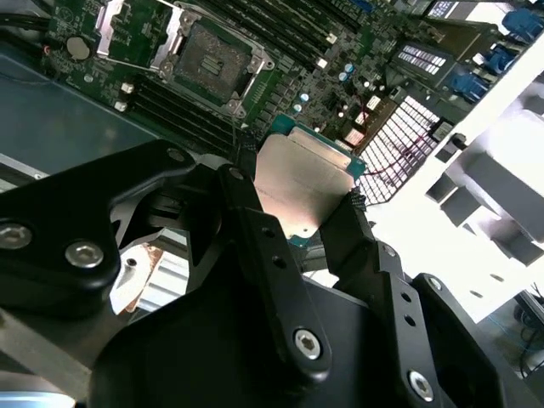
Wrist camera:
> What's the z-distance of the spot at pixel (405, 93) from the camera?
The depth is 30.6 cm.
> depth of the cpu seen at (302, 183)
Estimated at 14.6 cm.
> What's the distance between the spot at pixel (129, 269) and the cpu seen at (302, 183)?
It comes to 36.5 cm.
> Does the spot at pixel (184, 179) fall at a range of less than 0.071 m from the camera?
No.
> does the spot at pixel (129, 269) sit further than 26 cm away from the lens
Yes.
